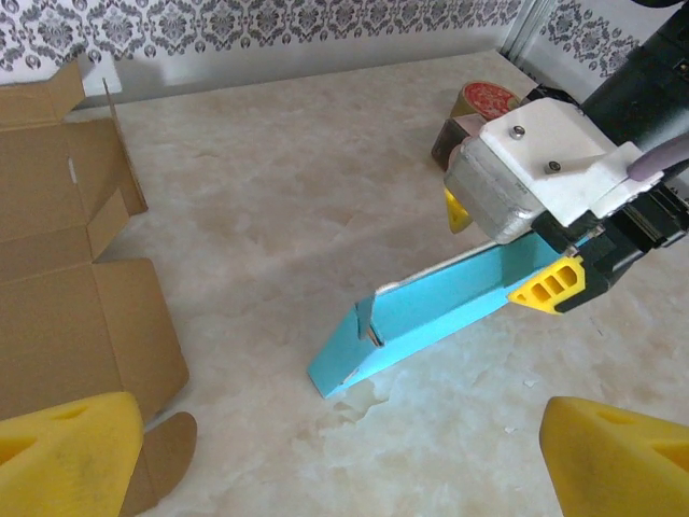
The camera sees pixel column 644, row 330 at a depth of 0.44 m.
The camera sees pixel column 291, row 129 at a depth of 0.53 m.
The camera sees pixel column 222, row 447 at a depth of 0.30 m.
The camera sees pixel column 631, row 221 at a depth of 0.20 m.
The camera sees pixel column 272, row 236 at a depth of 0.42 m.
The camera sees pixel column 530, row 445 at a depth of 0.34 m.
